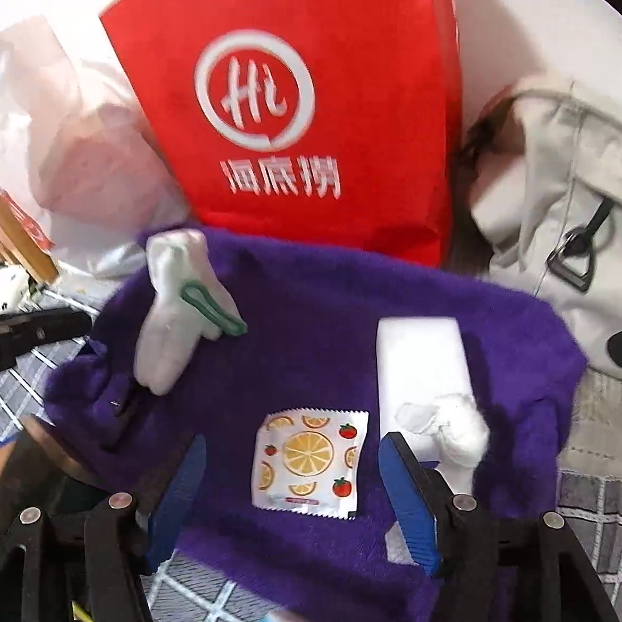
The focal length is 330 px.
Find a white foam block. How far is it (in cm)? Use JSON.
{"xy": [420, 351], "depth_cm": 17.2}
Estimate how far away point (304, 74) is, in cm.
13.0
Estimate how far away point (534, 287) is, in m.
0.165
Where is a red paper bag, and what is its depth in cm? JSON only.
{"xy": [305, 116], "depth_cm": 15.5}
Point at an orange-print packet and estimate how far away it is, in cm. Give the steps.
Location: (308, 450)
Opposite edges: (254, 452), (358, 465)
Apparent size = √((358 - 254)² + (465 - 452)²) = 105 px
Real size ≈ 6.0 cm
Distance = focal length × real size / apparent size = 330 × 6.0 / 105 = 18.9 cm
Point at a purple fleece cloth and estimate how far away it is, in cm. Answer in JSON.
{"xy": [311, 305], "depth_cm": 24.2}
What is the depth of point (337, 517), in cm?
15.9
